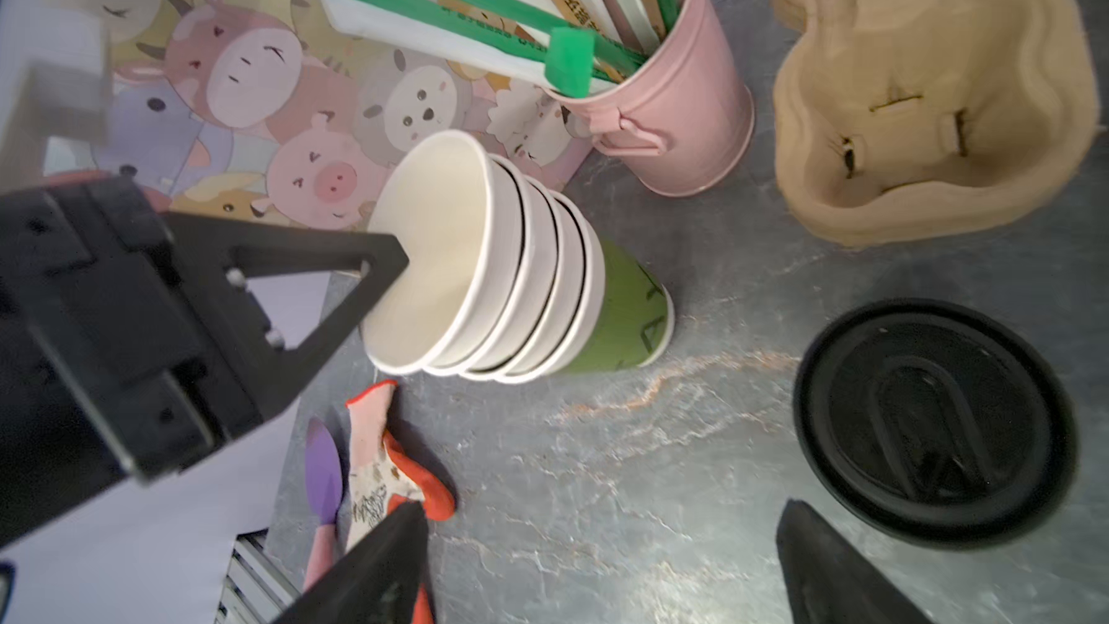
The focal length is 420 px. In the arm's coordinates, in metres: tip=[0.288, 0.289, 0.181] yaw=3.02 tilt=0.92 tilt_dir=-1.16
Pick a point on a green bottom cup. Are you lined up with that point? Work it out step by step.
Green bottom cup: at (634, 327)
Where the gripper would land if it went straight down: (770, 467)
Gap right in the image: about -0.047 m
Gap up in the image: about 0.067 m
Image right, in the arm's axes = (cos(yaw), sin(yaw)) = (cos(3.02), sin(3.02)) = (-0.993, 0.121)
Image up, in the arm's axes = (-sin(yaw), cos(yaw)) = (-0.121, -0.993)
Move = gap right * image right + gap up * image up = -0.047 * (-0.993, 0.121) + 0.067 * (-0.121, -0.993) = (0.039, -0.072) m
Target = tip + move = (0.288, 0.289) + (0.039, -0.072) = (0.327, 0.217) m
Length of the move = sqrt(0.039^2 + (-0.072)^2) = 0.082 m
Lined up (within 0.02 m)? 0.082 >= 0.02, so no
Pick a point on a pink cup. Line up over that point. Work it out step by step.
Pink cup: at (676, 120)
Where the gripper would land if it went straight down: (770, 467)
Gap right in the image: about -0.013 m
Gap up in the image: about 0.164 m
Image right, in the arm's axes = (cos(yaw), sin(yaw)) = (cos(3.02), sin(3.02)) = (-0.993, 0.121)
Image up, in the arm's axes = (-sin(yaw), cos(yaw)) = (-0.121, -0.993)
Move = gap right * image right + gap up * image up = -0.013 * (-0.993, 0.121) + 0.164 * (-0.121, -0.993) = (-0.007, -0.164) m
Target = tip + move = (0.288, 0.289) + (-0.007, -0.164) = (0.281, 0.125) m
Length of the move = sqrt((-0.007)^2 + (-0.164)^2) = 0.164 m
Already lined up (within 0.02 m)? 0.164 >= 0.02, so no
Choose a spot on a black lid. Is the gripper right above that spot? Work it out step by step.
Black lid: at (932, 412)
Where the gripper would land if it went straight down: (770, 467)
Gap right in the image: about 0.072 m
Gap up in the image: about 0.026 m
Image right, in the arm's axes = (cos(yaw), sin(yaw)) = (cos(3.02), sin(3.02)) = (-0.993, 0.121)
Image up, in the arm's axes = (-sin(yaw), cos(yaw)) = (-0.121, -0.993)
Move = gap right * image right + gap up * image up = 0.072 * (-0.993, 0.121) + 0.026 * (-0.121, -0.993) = (-0.075, -0.017) m
Target = tip + move = (0.288, 0.289) + (-0.075, -0.017) = (0.213, 0.272) m
Length of the move = sqrt((-0.075)^2 + (-0.017)^2) = 0.077 m
Lined up (within 0.02 m)? 0.077 >= 0.02, so no
